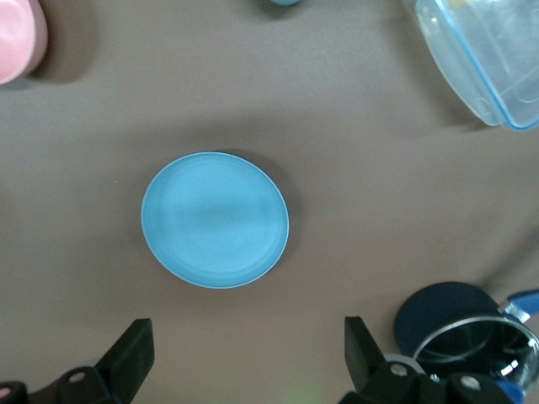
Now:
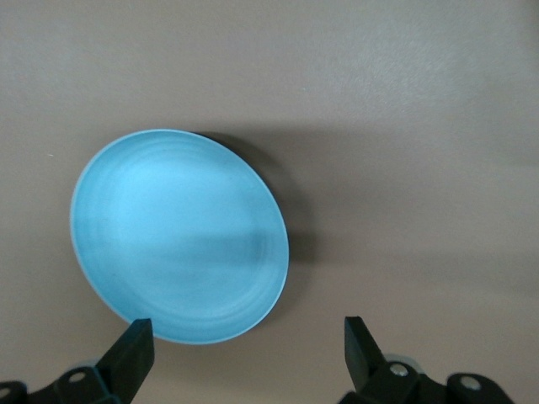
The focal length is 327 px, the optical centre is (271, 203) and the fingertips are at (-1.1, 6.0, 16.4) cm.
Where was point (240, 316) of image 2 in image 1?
[262, 263]
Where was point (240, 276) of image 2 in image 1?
[258, 236]
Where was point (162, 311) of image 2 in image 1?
[208, 271]
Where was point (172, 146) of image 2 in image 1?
[201, 162]
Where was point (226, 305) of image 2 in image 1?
[251, 257]
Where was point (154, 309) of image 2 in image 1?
[202, 270]
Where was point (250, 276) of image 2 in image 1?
[264, 235]
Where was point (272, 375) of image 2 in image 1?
[288, 299]
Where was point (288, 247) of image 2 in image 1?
[287, 210]
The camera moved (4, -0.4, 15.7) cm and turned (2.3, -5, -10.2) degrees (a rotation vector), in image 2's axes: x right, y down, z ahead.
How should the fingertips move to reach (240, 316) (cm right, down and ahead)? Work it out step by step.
In image 1: (262, 263)
Lens distortion: small
Without the rotation = (262, 263) rotated by (-2.3, 5, 10.2) degrees = (279, 277)
Disparity in x = 279 - 240 = 39 px
Pixels from centre = 279 - 271 = 8 px
Depth = (focal length × move right - pixels from centre × move ahead) / disparity = (327 × 4 - 8 × 15.7) / 39 = (1308 - 125.6) / 39 = 1182.4 / 39 = 30.3 cm
Right of the camera = (x - centre x) × depth / focal length = (240 - 271) × 30.3 / 327 = -2.9 cm
Down from the camera = (y - centre y) × depth / focal length = (316 - 203) × 30.3 / 327 = 10.5 cm
From the fingertips = (right, down, depth) - fingertips = (-2.9, 10.5, 30.3) - (-1.1, 6.0, 16.4) = (-1.8, 4.5, 13.9) cm
If I closed now, would that point be between the fingertips? no
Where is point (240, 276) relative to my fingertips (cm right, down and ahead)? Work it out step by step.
In image 1: (258, 236)
Lens distortion: small
Without the rotation = (258, 236) rotated by (-2.3, 5, 10.2) degrees = (280, 249)
Disparity in x = 280 - 240 = 40 px
Pixels from centre = 280 - 271 = 9 px
Depth = (focal length × move right - pixels from centre × move ahead) / disparity = (327 × 4 - 9 × 15.7) / 40 = (1308 - 141.3) / 40 = 1166.7 / 40 = 29.2 cm
Right of the camera = (x - centre x) × depth / focal length = (240 - 271) × 29.2 / 327 = -2.8 cm
Down from the camera = (y - centre y) × depth / focal length = (276 - 203) × 29.2 / 327 = 6.5 cm
From the fingertips = (right, down, depth) - fingertips = (-2.8, 6.5, 29.2) - (-1.1, 6.0, 16.4) = (-1.7, 0.5, 12.8) cm
If I closed now, would that point be between the fingertips? no
